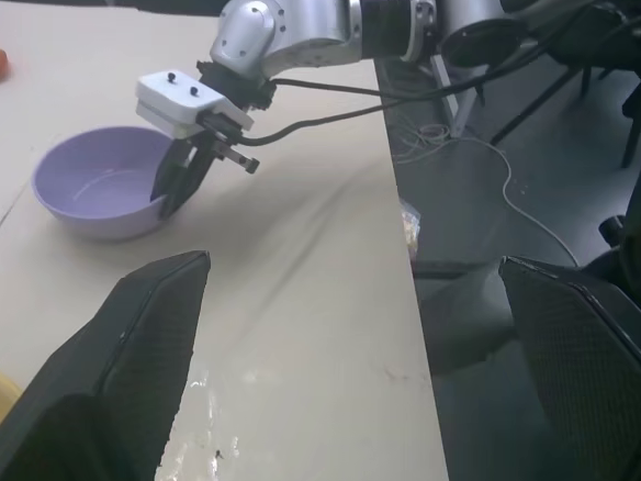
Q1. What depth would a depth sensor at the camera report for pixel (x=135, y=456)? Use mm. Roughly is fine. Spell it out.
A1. Sixty-five millimetres

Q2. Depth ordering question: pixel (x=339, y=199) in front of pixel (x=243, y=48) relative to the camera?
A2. No

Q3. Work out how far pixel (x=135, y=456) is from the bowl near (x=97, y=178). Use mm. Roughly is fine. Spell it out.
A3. Four hundred millimetres

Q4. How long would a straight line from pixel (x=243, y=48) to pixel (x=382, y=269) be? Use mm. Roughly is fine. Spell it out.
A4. Two hundred fifteen millimetres

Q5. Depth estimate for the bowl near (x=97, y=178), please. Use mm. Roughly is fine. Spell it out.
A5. Four hundred nine millimetres

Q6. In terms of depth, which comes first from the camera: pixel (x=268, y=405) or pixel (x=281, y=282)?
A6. Pixel (x=268, y=405)

